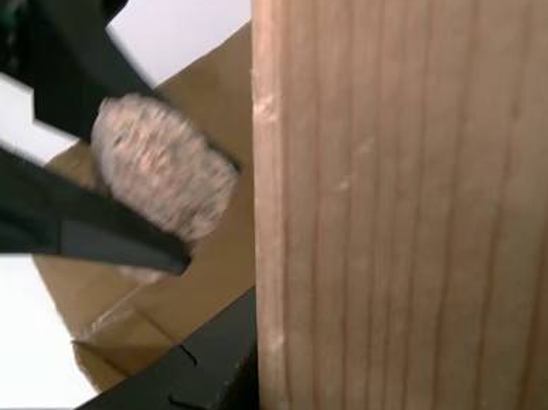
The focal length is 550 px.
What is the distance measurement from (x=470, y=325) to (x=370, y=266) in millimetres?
13

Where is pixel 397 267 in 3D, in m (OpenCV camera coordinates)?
(0.014, 0.007, 0.061)

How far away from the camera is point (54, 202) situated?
15.5 cm

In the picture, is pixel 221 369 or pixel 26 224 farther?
pixel 26 224

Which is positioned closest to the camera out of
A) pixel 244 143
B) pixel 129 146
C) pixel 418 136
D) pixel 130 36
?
pixel 418 136

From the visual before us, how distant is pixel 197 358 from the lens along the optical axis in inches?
2.78

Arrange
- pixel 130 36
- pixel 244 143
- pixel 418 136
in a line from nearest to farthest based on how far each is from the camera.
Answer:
pixel 418 136 < pixel 244 143 < pixel 130 36

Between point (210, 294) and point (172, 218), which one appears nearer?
point (172, 218)

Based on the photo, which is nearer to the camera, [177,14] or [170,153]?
[170,153]

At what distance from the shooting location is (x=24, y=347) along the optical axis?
41.5cm

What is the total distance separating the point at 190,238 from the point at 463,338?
11.6cm

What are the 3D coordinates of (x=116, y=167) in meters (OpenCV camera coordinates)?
(-0.043, -0.010, 0.156)

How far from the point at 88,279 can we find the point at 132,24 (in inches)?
15.92

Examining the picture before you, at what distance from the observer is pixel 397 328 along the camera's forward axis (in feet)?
0.206

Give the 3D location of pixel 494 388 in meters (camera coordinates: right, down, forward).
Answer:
(0.026, 0.022, 0.062)

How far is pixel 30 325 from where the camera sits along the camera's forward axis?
0.424 meters

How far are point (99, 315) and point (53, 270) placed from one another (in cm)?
3.5

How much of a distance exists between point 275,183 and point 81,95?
5.44 inches

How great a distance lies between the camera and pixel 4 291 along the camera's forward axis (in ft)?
1.470

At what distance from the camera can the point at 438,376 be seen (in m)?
0.063

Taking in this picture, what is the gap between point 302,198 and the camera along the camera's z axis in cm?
6.1

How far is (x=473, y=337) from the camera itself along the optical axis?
0.199 feet
